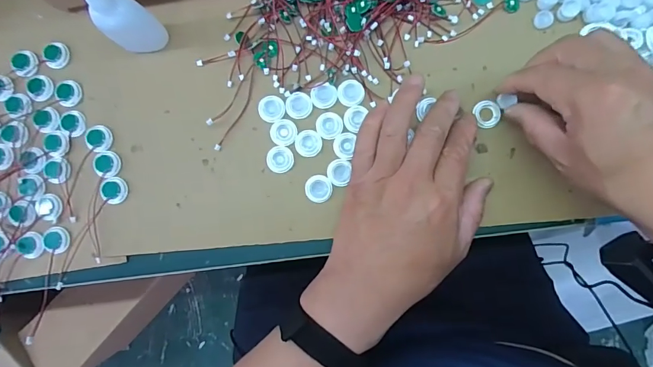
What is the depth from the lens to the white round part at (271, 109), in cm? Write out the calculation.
Edges: (257, 109), (285, 109)
Actual size across the line of sight ~ 2.4 cm
Size in the image = 285 - 257 = 28 px
Focal length ~ 400 px
Depth = focal length * actual size / size in the image = 400 * 2.4 / 28 = 34.3 cm
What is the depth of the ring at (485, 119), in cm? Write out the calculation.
Edges: (472, 113), (501, 113)
Actual size across the line of sight ~ 2.4 cm
Size in the image = 501 - 472 = 29 px
Depth = focal length * actual size / size in the image = 400 * 2.4 / 29 = 33.1 cm
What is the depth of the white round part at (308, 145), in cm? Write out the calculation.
Edges: (294, 143), (322, 143)
Actual size across the line of sight ~ 2.4 cm
Size in the image = 322 - 294 = 28 px
Depth = focal length * actual size / size in the image = 400 * 2.4 / 28 = 34.3 cm
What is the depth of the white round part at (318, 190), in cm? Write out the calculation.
Edges: (304, 188), (333, 188)
Actual size across the line of sight ~ 2.4 cm
Size in the image = 333 - 304 = 29 px
Depth = focal length * actual size / size in the image = 400 * 2.4 / 29 = 33.1 cm
